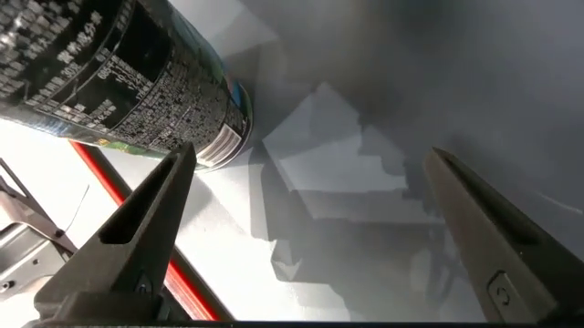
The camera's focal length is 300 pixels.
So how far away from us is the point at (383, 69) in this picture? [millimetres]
Close to 206 millimetres.
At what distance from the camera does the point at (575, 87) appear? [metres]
0.190 metres from the camera.
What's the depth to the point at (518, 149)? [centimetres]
That's 18.8 centimetres.
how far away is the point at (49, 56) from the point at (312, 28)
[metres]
I'd say 0.181 metres.
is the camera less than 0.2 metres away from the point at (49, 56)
yes
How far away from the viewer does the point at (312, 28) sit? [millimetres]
It's roughly 217 millimetres from the lens.
